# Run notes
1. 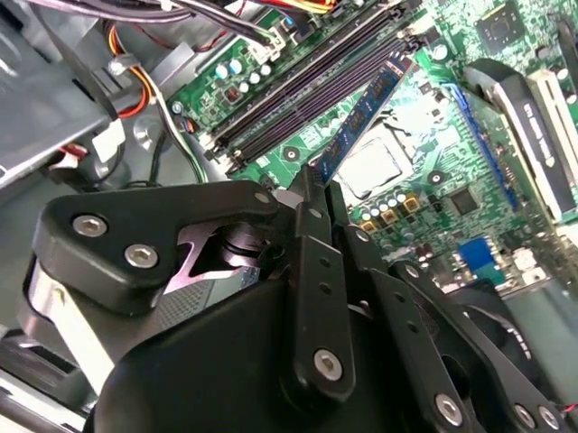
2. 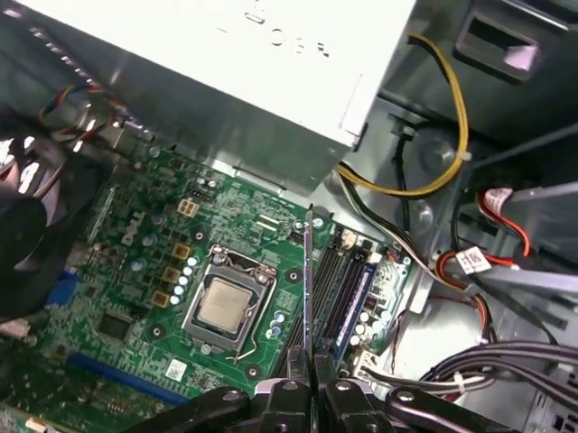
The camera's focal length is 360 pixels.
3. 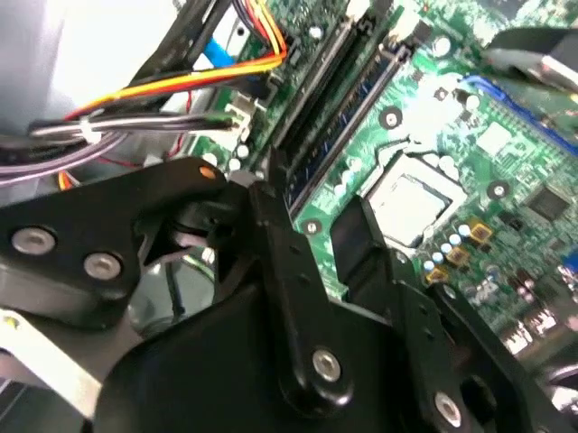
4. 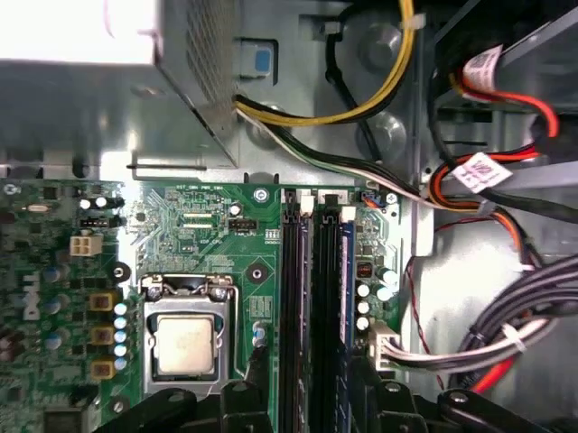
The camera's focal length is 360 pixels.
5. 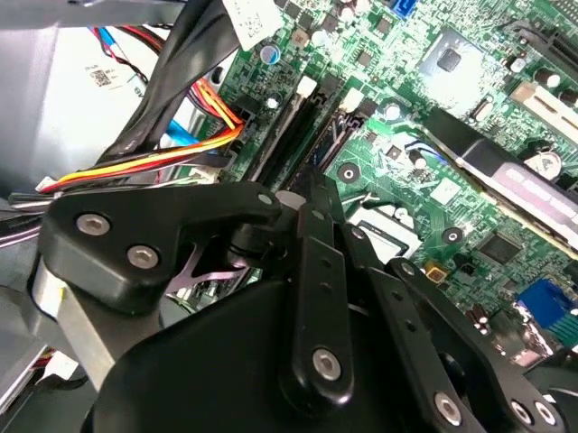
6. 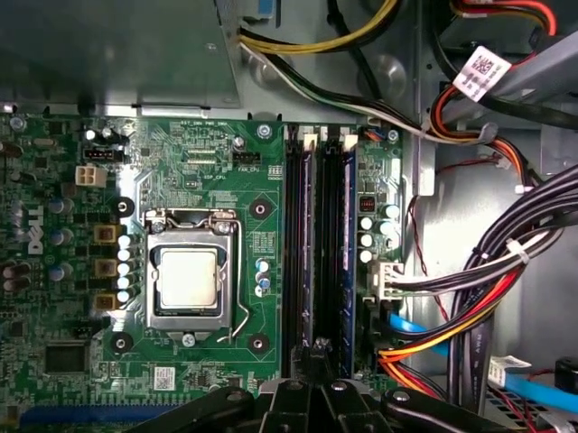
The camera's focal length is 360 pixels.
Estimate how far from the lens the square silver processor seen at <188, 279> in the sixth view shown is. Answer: 19 cm.
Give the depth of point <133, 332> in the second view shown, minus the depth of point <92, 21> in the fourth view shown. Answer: 20 cm.
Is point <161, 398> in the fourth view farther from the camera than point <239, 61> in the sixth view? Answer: Nope.
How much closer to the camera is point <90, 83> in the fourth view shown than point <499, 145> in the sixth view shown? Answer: 12 cm.
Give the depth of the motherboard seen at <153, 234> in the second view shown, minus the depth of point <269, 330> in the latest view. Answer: 6 cm.
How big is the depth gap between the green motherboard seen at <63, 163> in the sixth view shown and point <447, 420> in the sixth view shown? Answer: 10 cm.
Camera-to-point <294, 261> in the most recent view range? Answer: 20 cm.
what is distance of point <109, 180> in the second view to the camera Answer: 26 cm.
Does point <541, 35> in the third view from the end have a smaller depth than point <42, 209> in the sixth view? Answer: Yep.
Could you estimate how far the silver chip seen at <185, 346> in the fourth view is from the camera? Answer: 19 cm.
